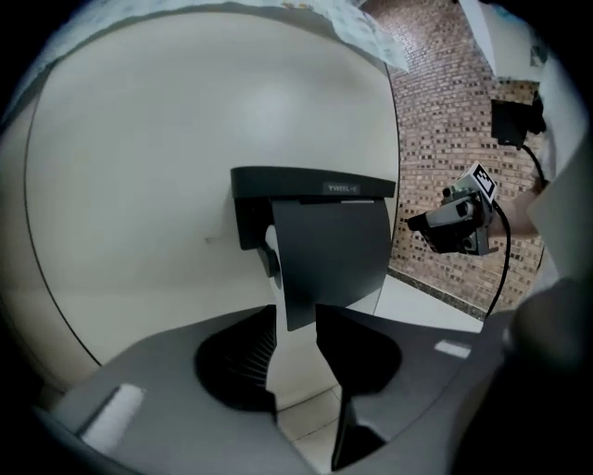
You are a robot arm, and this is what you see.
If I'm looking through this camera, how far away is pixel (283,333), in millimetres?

It's roughly 276 mm from the lens.

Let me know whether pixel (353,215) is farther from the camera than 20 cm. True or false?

False.

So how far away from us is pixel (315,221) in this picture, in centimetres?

Around 11.1 cm.

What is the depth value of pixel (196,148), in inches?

I'd say 5.4 in.

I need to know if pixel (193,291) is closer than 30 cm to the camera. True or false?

True.

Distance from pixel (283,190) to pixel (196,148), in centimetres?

It's about 14.8 cm.

